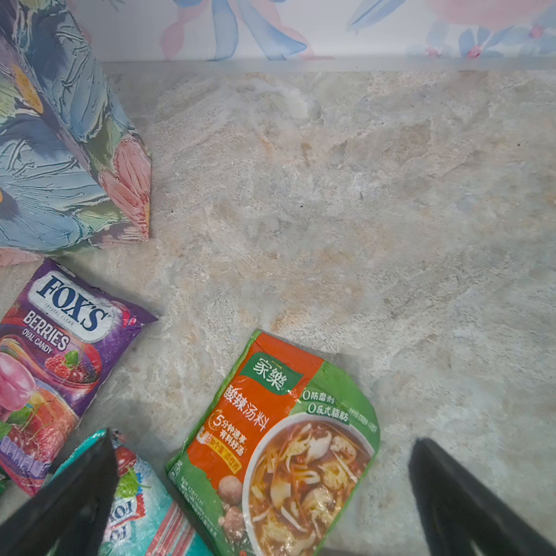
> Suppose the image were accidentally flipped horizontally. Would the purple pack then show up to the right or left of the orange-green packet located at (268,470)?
right
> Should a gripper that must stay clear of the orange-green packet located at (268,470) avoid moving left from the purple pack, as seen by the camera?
no
